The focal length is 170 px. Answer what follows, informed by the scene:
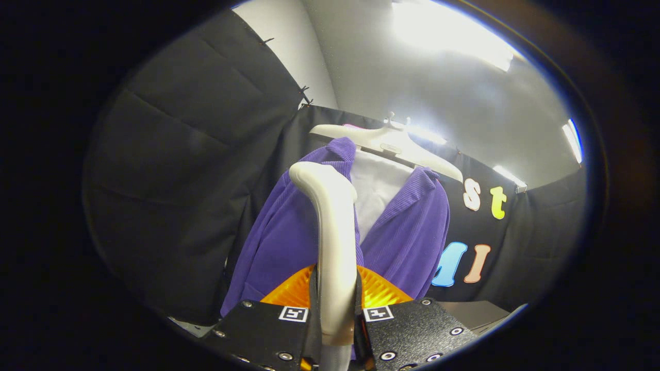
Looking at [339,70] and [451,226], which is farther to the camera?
[339,70]

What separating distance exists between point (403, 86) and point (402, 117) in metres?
0.828

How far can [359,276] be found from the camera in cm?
10.8

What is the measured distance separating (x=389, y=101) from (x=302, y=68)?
173.3 cm

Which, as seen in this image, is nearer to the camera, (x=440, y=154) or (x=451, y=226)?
(x=451, y=226)

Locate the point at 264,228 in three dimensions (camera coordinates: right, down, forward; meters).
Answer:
(-0.128, 0.075, 0.281)

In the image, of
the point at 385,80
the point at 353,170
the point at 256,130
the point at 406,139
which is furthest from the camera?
the point at 385,80

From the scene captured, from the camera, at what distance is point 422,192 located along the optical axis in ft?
0.865

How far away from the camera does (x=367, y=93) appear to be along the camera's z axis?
2589 millimetres

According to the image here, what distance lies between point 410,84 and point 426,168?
2.714 m

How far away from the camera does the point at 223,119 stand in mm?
573

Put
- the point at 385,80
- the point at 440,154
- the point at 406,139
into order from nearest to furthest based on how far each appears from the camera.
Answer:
the point at 406,139 < the point at 440,154 < the point at 385,80

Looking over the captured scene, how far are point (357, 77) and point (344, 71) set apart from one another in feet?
0.826

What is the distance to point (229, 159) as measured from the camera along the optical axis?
69.8cm

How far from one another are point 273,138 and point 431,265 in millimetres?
1056

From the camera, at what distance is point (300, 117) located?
1115 mm

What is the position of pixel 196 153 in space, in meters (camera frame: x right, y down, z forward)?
(-0.558, -0.179, 0.497)

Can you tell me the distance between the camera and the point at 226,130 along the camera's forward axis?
0.614 m

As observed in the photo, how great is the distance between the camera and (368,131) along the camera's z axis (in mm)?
370

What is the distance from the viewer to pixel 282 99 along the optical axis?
94.9 cm

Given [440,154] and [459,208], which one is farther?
[440,154]

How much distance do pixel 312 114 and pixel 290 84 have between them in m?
0.329

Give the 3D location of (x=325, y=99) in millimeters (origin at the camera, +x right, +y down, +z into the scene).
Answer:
(-170, -1848, 2528)
